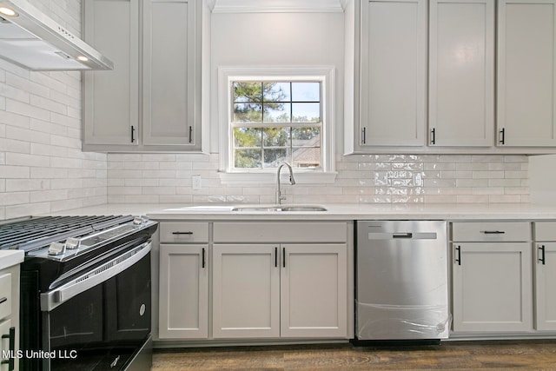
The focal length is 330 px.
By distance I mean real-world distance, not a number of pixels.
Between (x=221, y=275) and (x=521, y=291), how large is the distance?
1921mm

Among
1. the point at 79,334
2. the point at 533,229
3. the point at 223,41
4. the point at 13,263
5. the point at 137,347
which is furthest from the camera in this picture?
the point at 223,41

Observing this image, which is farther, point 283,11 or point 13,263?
point 283,11

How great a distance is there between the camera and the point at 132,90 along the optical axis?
2355mm

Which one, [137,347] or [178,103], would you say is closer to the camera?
[137,347]

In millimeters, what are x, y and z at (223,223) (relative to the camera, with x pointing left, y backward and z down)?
(341, -2059, 240)

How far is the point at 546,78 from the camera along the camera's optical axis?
2.40 metres

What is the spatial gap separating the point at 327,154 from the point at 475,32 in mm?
1385

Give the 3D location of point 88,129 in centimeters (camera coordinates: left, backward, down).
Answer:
(137, -236, -40)

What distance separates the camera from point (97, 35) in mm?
2352

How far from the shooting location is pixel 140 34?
2.36 m

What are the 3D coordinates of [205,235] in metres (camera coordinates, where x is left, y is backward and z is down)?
(0.46, -2.06, 0.31)

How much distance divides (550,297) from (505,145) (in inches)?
41.8

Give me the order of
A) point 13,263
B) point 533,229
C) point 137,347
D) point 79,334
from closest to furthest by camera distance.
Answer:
point 13,263, point 79,334, point 137,347, point 533,229

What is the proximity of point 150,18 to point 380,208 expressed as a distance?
2141 mm

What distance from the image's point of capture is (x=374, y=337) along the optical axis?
207cm

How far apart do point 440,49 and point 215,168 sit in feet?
6.39

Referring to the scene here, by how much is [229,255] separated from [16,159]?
4.27 ft

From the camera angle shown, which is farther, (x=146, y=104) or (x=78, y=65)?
(x=146, y=104)

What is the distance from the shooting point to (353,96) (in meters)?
2.42

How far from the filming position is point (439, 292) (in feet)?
6.77

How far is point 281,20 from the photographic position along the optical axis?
9.00 feet

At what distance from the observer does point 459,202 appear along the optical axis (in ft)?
9.02
